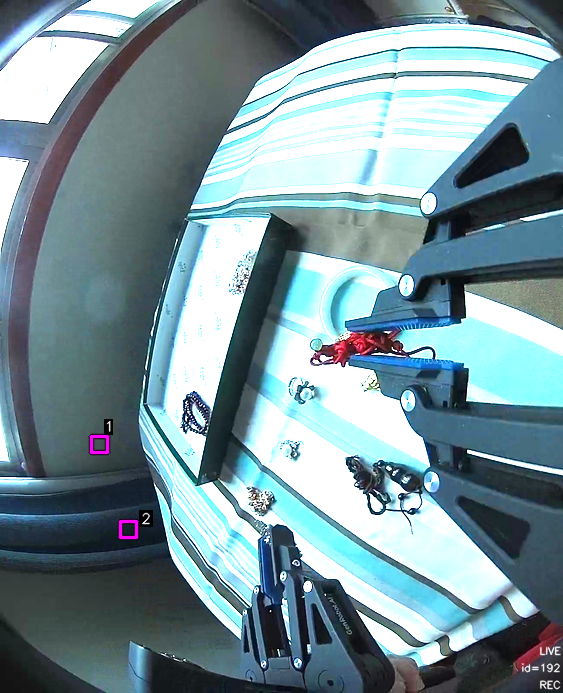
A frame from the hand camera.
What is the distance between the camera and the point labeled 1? ~0.710 metres.
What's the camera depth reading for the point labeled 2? ~0.596 metres.
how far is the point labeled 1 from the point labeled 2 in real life ~0.319 metres.
